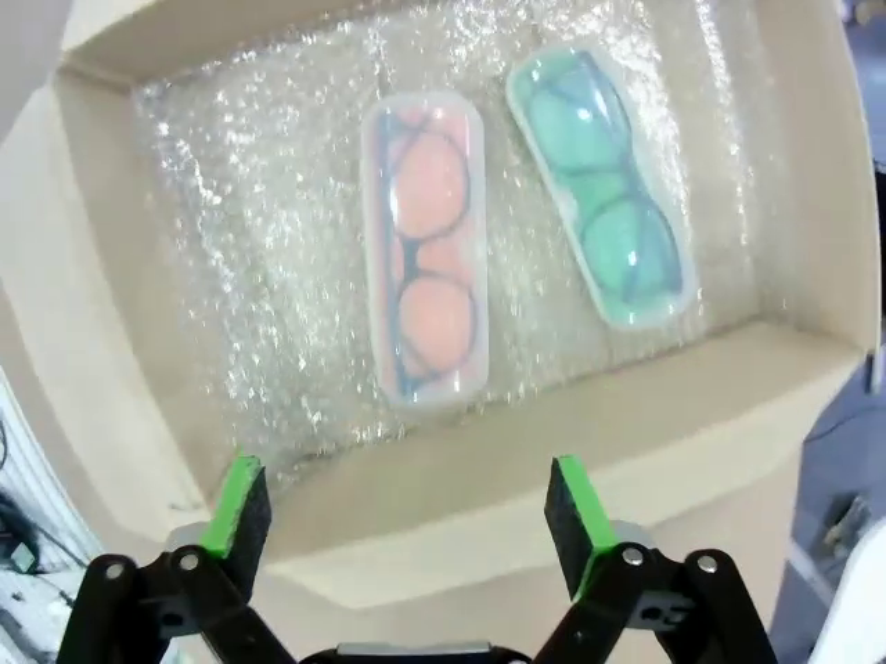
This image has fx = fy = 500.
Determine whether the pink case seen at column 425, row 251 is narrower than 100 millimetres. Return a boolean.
True

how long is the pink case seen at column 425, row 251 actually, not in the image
Probably 179 millimetres.

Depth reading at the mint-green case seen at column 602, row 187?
Maybe 243 millimetres.

